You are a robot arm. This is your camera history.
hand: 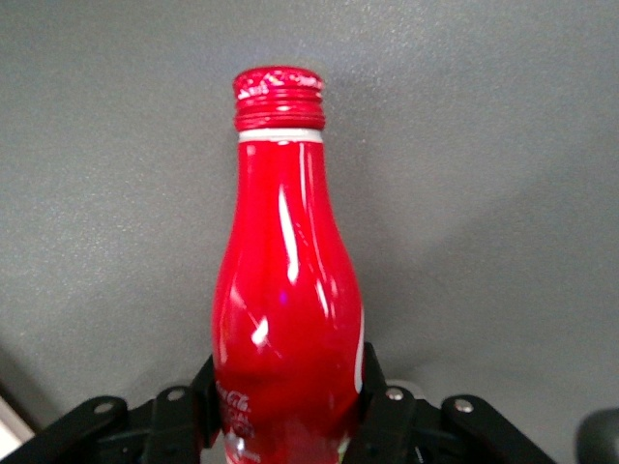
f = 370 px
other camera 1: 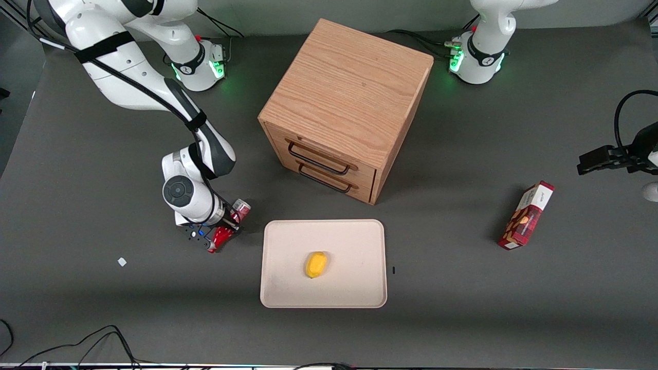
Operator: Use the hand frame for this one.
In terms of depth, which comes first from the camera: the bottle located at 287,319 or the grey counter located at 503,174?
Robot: That's the bottle.
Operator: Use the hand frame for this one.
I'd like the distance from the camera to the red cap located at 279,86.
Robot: Maybe 0.101 meters.
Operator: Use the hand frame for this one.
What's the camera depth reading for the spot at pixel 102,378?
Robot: About 0.157 meters.
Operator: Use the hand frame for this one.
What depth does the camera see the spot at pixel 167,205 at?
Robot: Around 0.147 meters.
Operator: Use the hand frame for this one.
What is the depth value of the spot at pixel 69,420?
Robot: It's 0.098 meters away.
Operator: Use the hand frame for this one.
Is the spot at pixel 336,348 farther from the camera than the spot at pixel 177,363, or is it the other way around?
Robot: The spot at pixel 177,363 sits farther back.
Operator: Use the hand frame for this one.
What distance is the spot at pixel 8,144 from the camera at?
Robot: 0.143 meters, roughly.
